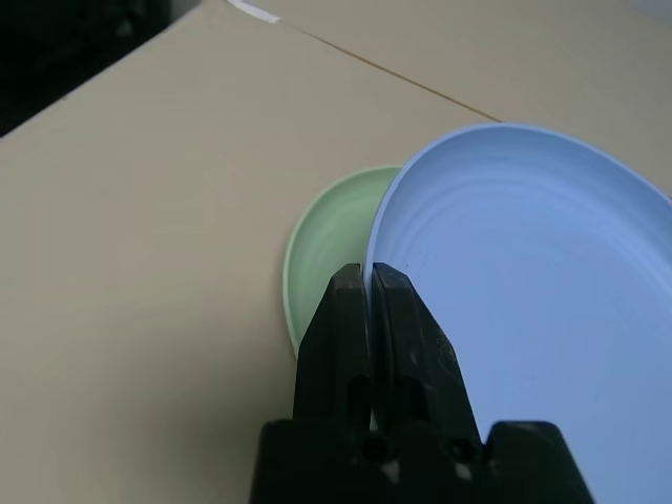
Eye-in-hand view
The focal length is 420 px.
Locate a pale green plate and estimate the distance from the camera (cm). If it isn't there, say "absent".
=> 324,252, 23.3 cm
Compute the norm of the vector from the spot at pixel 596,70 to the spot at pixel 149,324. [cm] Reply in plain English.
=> My estimate is 60.4 cm.
